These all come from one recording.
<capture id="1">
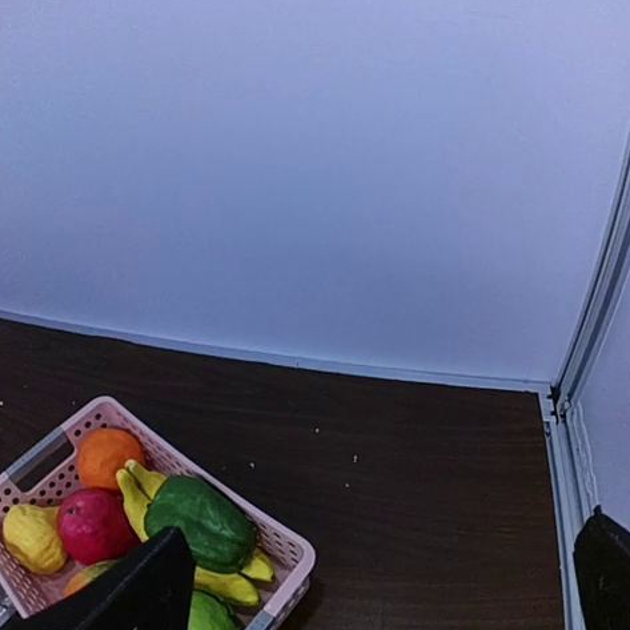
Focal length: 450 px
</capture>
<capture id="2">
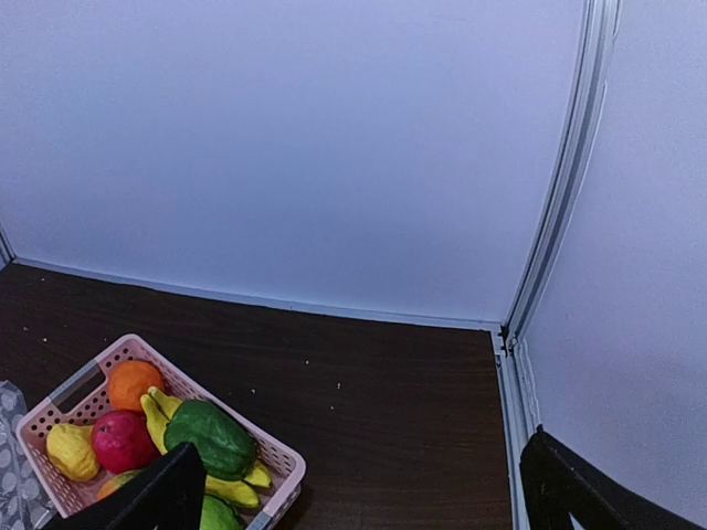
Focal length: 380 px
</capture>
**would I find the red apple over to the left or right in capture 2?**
left

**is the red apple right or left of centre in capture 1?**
left

